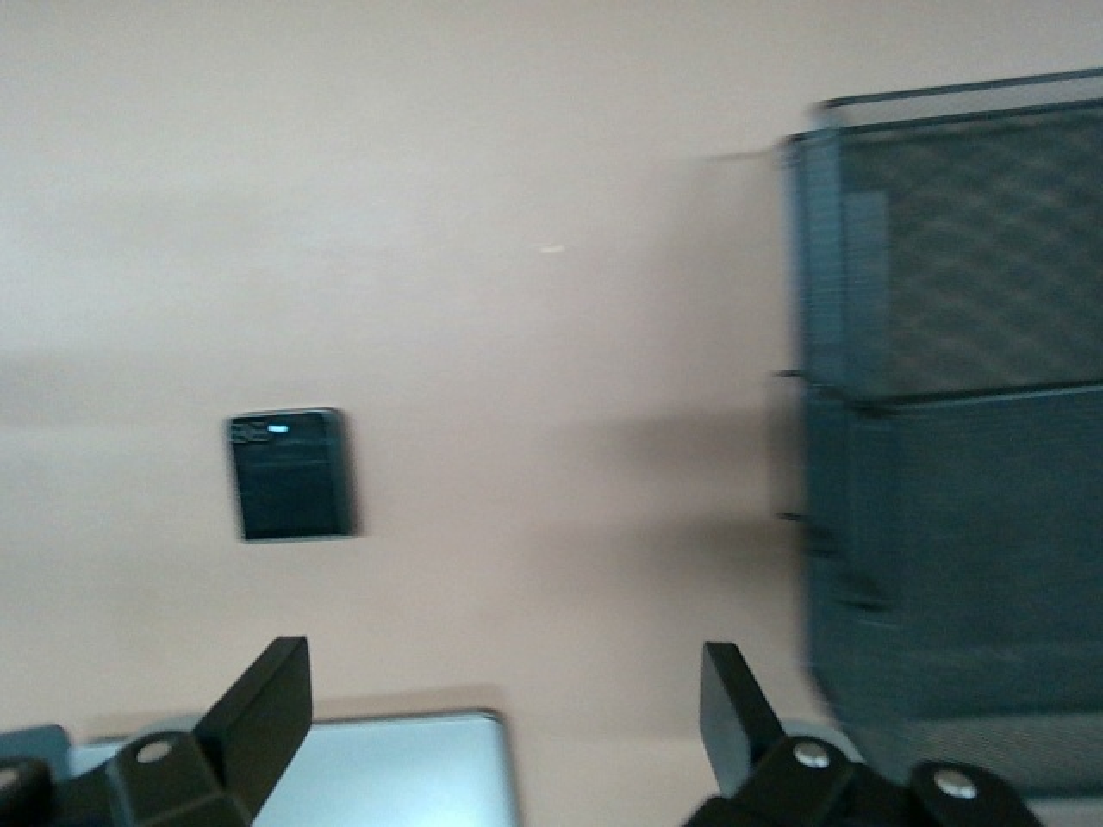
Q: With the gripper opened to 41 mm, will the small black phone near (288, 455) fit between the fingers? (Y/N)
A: N
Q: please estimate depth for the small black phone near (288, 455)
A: 16.8 in
